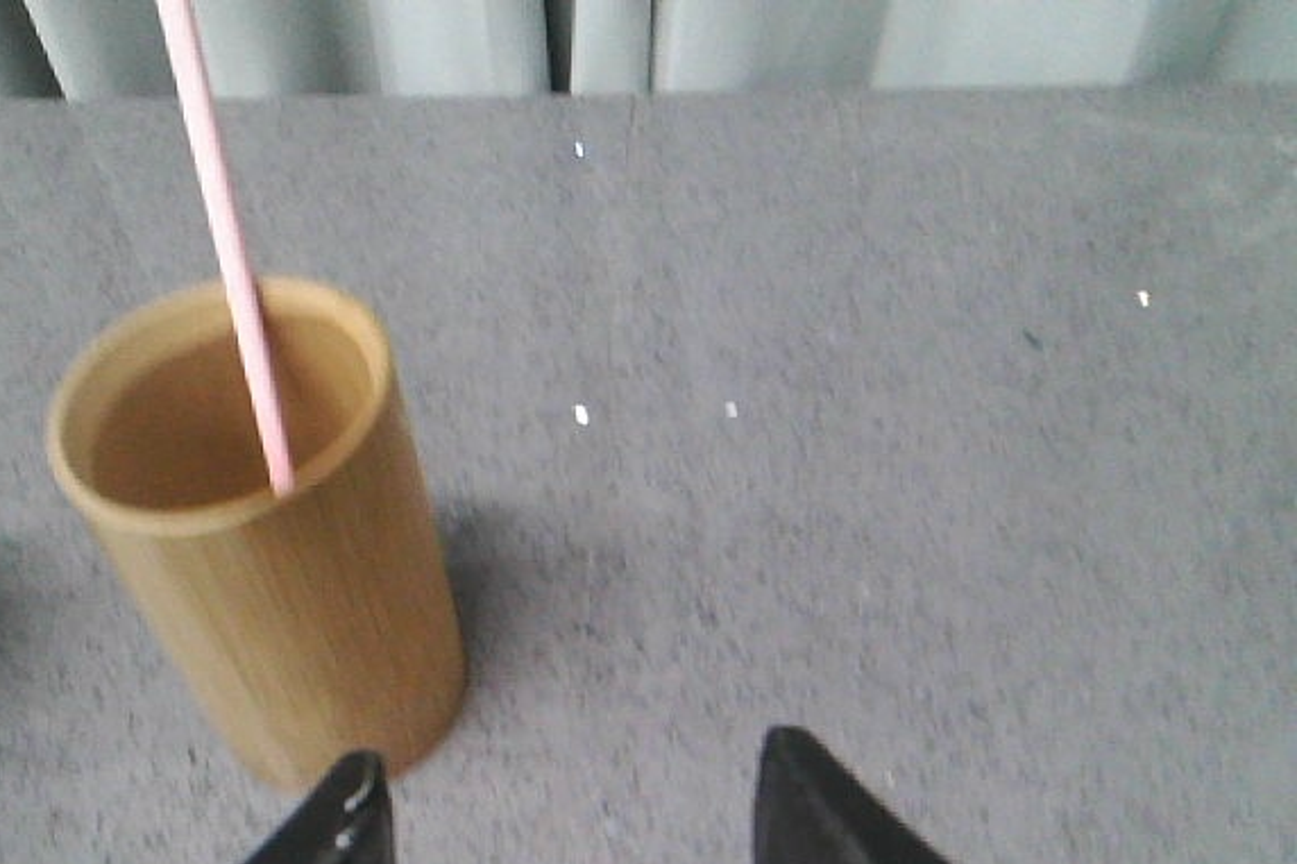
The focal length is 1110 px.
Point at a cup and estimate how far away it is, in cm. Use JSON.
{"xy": [302, 611], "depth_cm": 26.1}
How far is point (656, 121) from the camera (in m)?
0.57
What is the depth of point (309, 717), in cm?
29.3
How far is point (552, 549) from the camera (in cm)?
39.2
